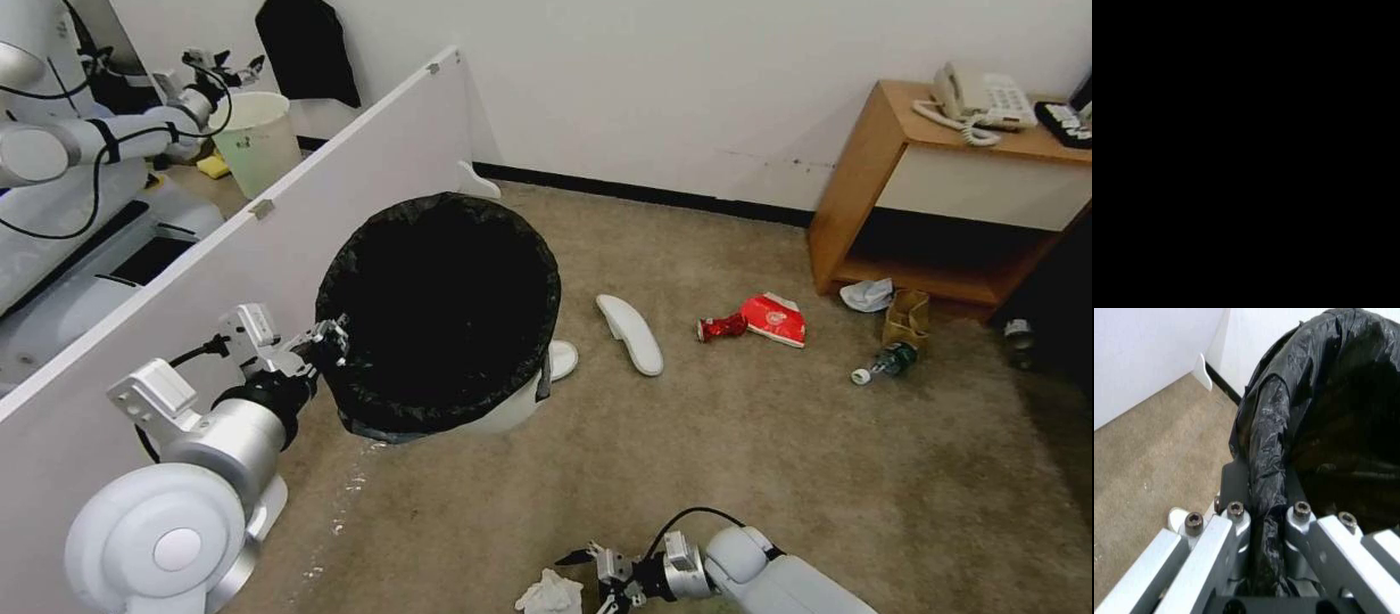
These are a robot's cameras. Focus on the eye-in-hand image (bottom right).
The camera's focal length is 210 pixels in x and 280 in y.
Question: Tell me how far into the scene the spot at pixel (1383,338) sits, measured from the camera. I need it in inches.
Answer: 6.2 in

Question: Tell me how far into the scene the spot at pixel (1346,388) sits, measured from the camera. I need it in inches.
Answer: 6.9 in

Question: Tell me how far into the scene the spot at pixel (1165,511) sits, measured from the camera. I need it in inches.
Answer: 25.7 in

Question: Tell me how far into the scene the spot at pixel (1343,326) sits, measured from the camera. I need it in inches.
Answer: 6.0 in

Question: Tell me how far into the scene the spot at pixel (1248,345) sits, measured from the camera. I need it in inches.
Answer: 45.7 in

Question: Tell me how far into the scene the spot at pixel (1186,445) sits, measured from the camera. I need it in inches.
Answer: 33.9 in

